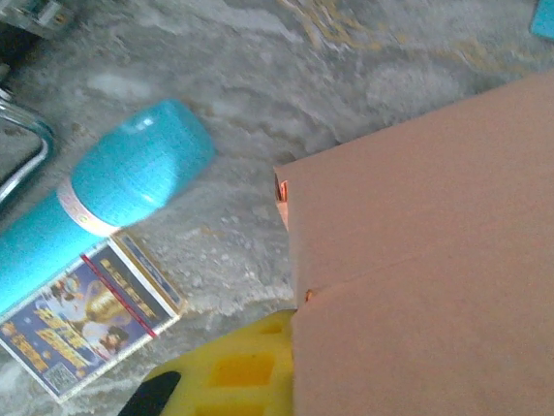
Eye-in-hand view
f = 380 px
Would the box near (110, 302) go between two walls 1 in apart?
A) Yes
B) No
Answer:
B
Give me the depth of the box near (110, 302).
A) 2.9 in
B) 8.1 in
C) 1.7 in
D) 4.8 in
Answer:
B
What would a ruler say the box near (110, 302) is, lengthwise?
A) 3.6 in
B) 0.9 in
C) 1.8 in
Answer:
A
